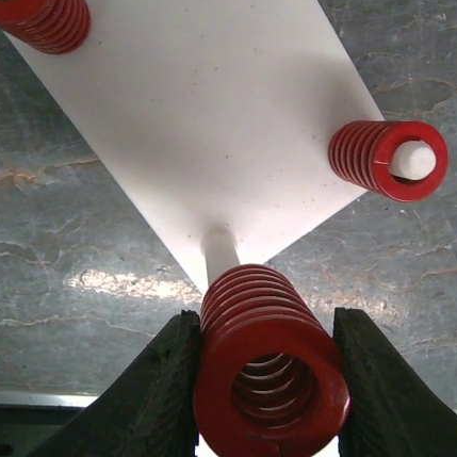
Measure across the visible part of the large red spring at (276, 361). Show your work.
Physical size ≈ 2.8 cm
Endpoints: (201, 361), (341, 361)
Size in pixels = 341 - 201 = 140 px
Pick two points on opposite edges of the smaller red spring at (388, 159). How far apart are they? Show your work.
Physical size ≈ 2.7 cm
Endpoints: (388, 121), (388, 196)
Size in pixels = 196 - 121 = 75 px
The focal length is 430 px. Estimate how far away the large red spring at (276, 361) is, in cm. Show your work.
Depth = focal length · physical size / size in pixels = 430 · 2.8 / 140 = 8.6 cm
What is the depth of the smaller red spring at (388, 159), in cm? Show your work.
Depth = focal length · physical size / size in pixels = 430 · 2.7 / 75 = 15.5 cm
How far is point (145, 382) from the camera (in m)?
0.07
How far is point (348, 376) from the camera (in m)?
0.09
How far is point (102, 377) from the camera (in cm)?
22.3
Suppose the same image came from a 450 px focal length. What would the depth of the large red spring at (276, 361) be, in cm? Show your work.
Depth = focal length · physical size / size in pixels = 450 · 2.8 / 140 = 9.0 cm
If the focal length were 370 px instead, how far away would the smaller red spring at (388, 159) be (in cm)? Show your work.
Depth = focal length · physical size / size in pixels = 370 · 2.7 / 75 = 13.3 cm
